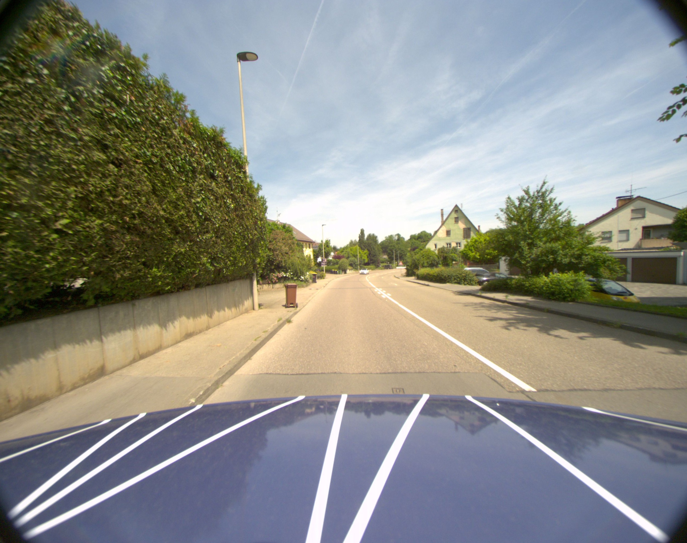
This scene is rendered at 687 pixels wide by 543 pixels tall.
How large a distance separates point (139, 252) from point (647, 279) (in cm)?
3106

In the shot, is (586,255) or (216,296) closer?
(216,296)

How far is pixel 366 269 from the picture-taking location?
6186cm

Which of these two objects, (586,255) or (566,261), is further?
(566,261)

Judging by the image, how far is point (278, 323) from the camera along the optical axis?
7018 millimetres

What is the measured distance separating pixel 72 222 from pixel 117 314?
1466 millimetres

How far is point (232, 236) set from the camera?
6.05 metres

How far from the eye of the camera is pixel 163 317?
4326 mm

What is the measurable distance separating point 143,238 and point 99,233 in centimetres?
57

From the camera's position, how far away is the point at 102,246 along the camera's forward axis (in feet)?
9.60

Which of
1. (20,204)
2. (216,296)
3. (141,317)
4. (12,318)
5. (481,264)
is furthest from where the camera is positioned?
(481,264)

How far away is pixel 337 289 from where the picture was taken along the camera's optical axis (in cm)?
1949

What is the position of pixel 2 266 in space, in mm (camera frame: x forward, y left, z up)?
(2124, 3011, 72)

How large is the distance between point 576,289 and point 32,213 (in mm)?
12458

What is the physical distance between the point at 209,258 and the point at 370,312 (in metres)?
5.04

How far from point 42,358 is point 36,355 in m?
0.07

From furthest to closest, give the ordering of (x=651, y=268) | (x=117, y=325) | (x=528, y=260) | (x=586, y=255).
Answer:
(x=651, y=268) → (x=528, y=260) → (x=586, y=255) → (x=117, y=325)

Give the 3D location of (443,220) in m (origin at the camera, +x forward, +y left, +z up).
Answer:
(44.72, -18.24, 9.97)

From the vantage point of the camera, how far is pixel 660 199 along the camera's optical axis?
2965cm

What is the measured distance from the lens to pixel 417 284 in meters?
19.4

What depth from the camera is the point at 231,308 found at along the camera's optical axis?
6920 mm

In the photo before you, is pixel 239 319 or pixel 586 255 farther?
pixel 586 255

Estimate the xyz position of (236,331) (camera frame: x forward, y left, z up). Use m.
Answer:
(6.16, 2.76, -1.45)
